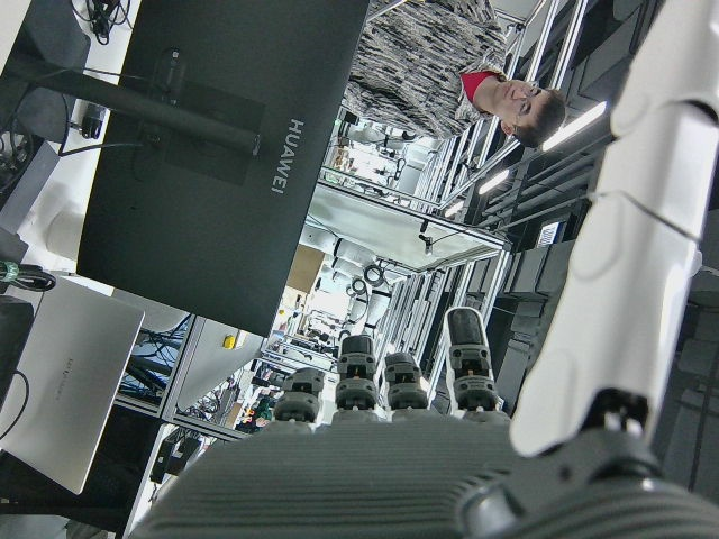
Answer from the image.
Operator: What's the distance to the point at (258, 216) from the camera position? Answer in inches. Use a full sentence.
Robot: The distance between the lens and the point at (258, 216) is 29.7 inches.
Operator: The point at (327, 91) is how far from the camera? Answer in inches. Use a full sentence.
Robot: The point at (327, 91) is at a depth of 28.9 inches.
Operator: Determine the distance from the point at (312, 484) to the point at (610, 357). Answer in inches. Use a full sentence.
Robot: The point at (312, 484) and the point at (610, 357) sit about 2.2 inches from each other.
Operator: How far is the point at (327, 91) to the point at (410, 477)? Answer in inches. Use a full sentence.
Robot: A straight line from the point at (327, 91) to the point at (410, 477) would be 27.7 inches long.
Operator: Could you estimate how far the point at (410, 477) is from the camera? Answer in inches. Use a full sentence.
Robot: The point at (410, 477) appears at a camera distance of 3.8 inches.
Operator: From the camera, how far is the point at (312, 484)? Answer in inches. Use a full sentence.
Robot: The distance between the lens and the point at (312, 484) is 3.7 inches.
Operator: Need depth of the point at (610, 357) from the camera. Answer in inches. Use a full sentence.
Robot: The point at (610, 357) has a depth from the camera of 3.3 inches.
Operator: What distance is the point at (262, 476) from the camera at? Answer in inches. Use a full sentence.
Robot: The estimated depth of the point at (262, 476) from the camera is 3.8 inches.
